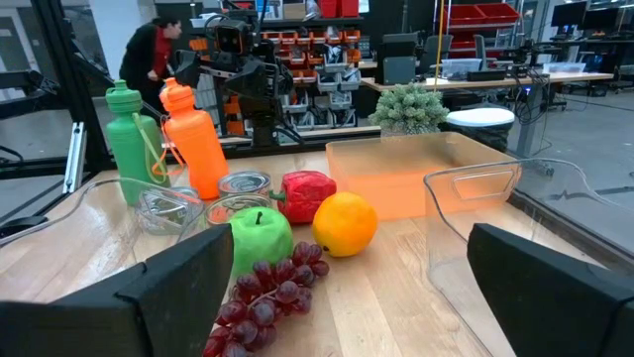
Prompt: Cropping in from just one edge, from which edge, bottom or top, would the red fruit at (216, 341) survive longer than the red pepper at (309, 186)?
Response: top

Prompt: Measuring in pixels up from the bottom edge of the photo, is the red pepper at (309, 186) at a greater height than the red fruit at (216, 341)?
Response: yes

